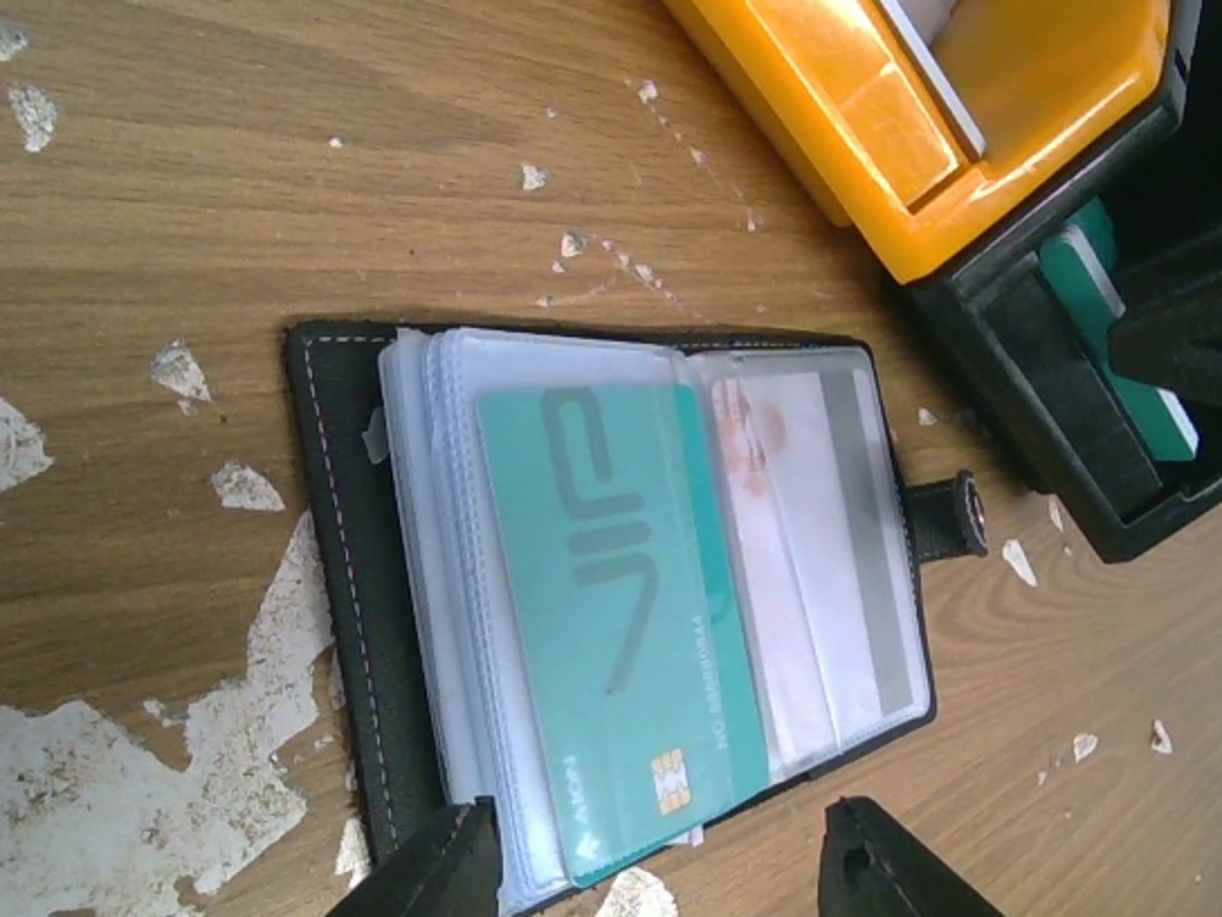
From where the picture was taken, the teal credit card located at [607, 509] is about 6.4 inches away.
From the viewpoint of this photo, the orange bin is 8.2 inches away.
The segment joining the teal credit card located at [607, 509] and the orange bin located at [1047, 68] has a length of 6.1 inches.
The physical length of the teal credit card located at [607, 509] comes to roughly 3.3 inches.
